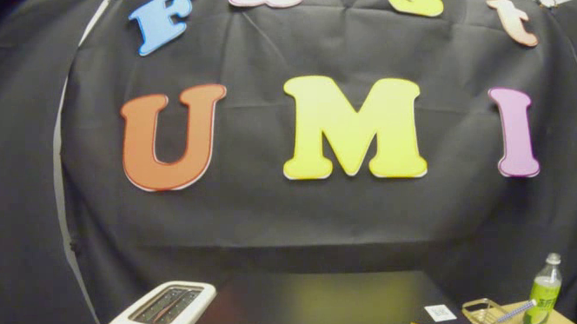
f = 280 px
How far back from the lens is the booth wall at (331,217)?
Answer:
61.8 cm
I'd like the distance from the camera to the toaster oven at (331,321).
Answer:
25.6 cm
What's the depth to point (549,259)?
Answer:
31.7 cm
Which one's further back, point (387,296) or point (440,48)?
Answer:
Point (440,48)
How much more distant than the green bottle at (541,297) is point (417,222)?
Answer:
30.3 cm
Work out how far point (551,233) is from the camera's viewpoint.
Answer:
53.6 cm
